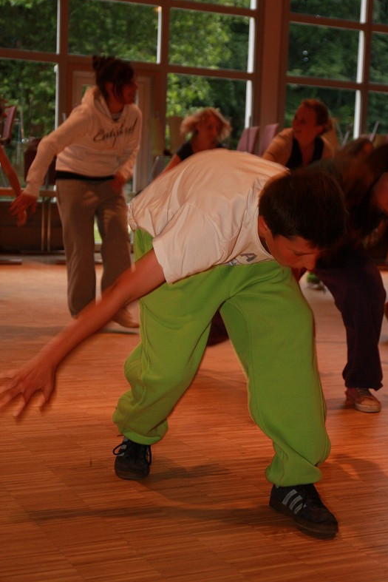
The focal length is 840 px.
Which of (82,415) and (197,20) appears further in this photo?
(197,20)

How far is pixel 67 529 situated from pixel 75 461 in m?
0.54

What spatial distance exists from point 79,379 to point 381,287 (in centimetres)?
138

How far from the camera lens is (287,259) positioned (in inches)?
77.8

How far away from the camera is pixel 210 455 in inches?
108

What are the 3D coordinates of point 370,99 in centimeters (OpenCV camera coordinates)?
(246, -266, 1167)

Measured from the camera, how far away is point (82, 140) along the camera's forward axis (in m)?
4.69

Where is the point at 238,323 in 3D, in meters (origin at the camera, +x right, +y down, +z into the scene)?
(0.13, 0.09, 2.37)

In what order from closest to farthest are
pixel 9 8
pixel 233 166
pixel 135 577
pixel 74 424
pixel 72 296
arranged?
pixel 135 577, pixel 233 166, pixel 74 424, pixel 72 296, pixel 9 8

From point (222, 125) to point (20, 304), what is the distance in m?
1.88

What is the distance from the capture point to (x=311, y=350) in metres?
2.23

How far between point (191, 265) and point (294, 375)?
1.51ft

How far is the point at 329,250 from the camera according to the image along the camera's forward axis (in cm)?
198

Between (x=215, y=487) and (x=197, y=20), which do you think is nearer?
(x=215, y=487)

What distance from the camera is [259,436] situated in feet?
9.82

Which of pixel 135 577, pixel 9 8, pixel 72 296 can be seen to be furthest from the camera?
pixel 9 8

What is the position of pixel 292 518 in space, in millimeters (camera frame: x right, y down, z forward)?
(261, 603, 2212)

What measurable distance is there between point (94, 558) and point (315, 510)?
59 cm

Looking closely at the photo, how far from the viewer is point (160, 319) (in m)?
2.31

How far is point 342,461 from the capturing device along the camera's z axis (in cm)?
275

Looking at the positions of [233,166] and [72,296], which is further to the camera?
[72,296]

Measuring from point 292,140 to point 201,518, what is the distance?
10.0 ft

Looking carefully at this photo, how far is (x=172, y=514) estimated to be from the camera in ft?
7.30
